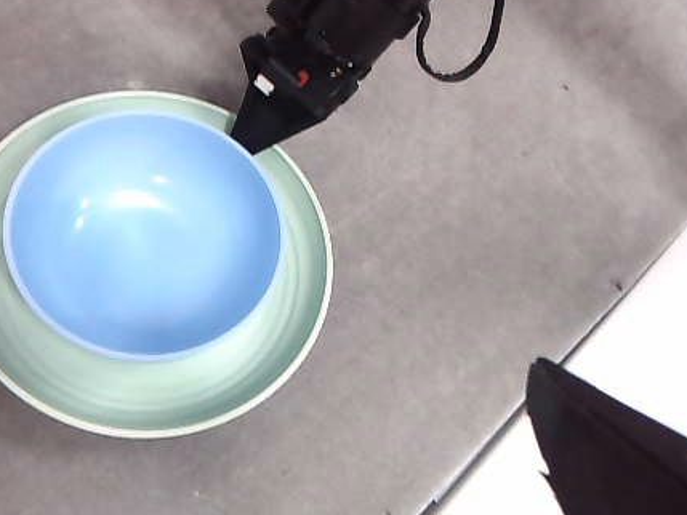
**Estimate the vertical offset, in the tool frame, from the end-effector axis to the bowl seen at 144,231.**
8 cm down.

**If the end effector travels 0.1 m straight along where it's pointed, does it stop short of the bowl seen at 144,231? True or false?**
True.

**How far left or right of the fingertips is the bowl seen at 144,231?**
7 cm to the left.

